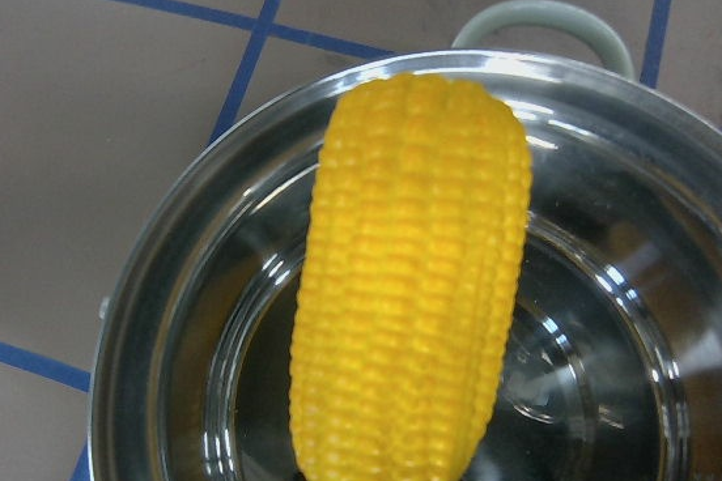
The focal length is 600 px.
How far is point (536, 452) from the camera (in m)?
0.279
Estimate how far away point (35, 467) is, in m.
0.312
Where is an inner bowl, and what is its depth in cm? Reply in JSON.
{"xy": [610, 452], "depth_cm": 26.5}
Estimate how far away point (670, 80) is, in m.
0.363
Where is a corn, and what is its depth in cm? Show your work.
Position in the image: (419, 212)
Endpoints: (295, 326), (502, 356)
Apparent size = √((502 - 295)² + (356 - 326)²) = 209 px
Real size ≈ 4.8 cm
Distance from the camera = focal length × real size / apparent size = 600 × 4.8 / 209 = 13.8 cm
